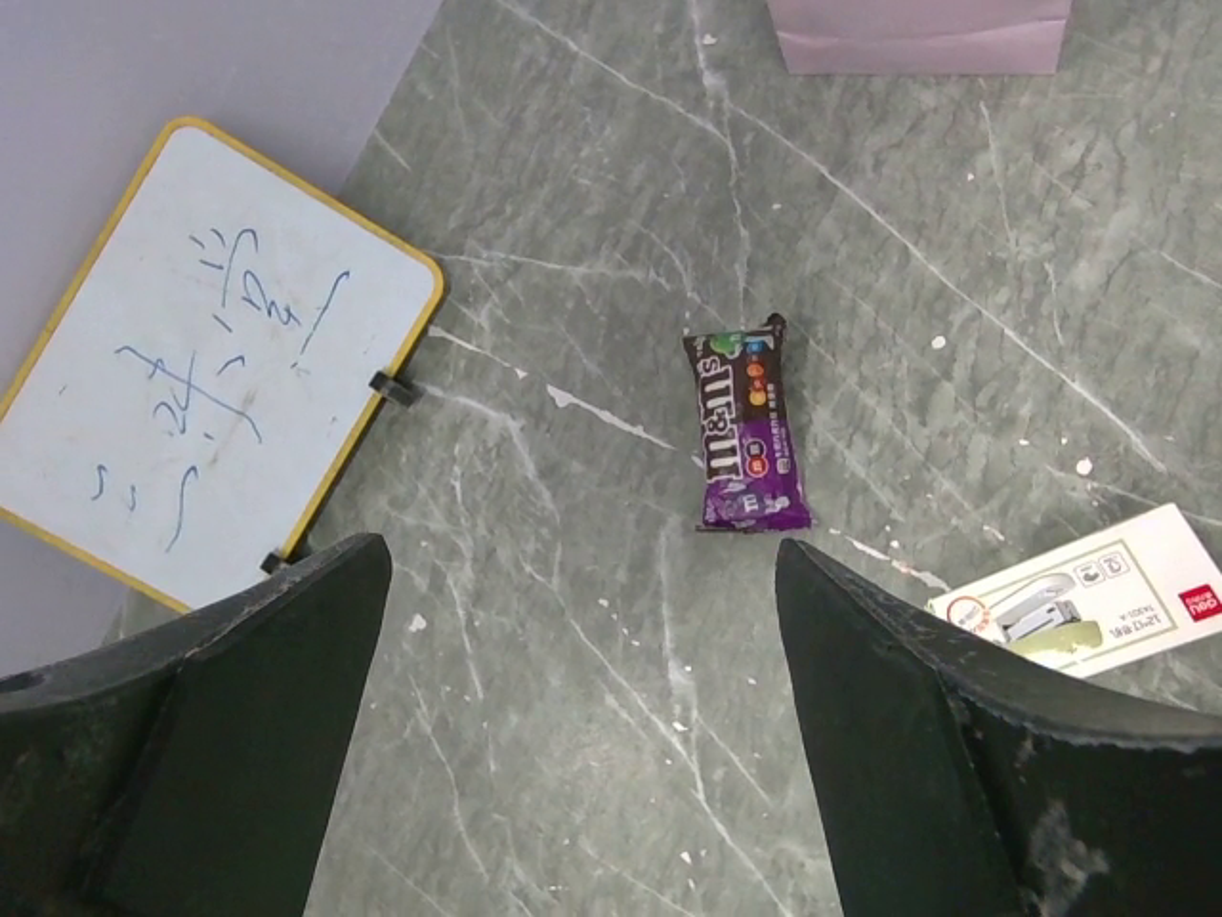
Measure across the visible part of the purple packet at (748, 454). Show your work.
Real span ~ 11.0 cm
Edge pixels: (735, 333), (757, 529)
Span in the image = sqrt((757 - 735)**2 + (529 - 333)**2) = 197 px
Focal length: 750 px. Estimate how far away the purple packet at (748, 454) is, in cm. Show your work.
Distance = focal length * real span / span in the image = 750 * 11.0 / 197 = 41.9 cm
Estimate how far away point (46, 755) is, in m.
0.06
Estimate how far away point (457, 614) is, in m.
0.49
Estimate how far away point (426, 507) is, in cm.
51.5
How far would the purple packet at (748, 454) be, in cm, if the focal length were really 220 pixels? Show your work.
Distance = focal length * real span / span in the image = 220 * 11.0 / 197 = 12.3 cm
